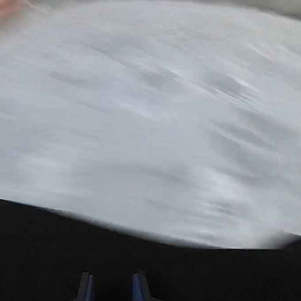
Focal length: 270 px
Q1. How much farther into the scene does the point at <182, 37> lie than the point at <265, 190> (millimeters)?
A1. 218 millimeters

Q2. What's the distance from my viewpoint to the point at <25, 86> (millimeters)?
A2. 321 millimeters

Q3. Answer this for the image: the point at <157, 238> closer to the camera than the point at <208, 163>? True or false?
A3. true

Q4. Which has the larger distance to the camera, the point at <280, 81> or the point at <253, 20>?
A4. the point at <253, 20>

